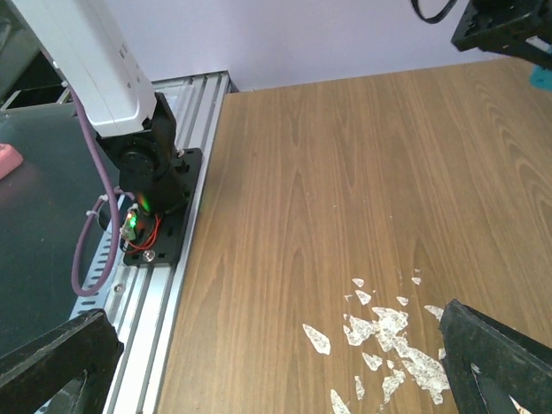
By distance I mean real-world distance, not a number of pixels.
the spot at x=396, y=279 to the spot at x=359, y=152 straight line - 0.194 m.
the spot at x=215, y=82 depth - 0.657 m.
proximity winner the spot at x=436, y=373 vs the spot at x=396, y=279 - The spot at x=436, y=373.
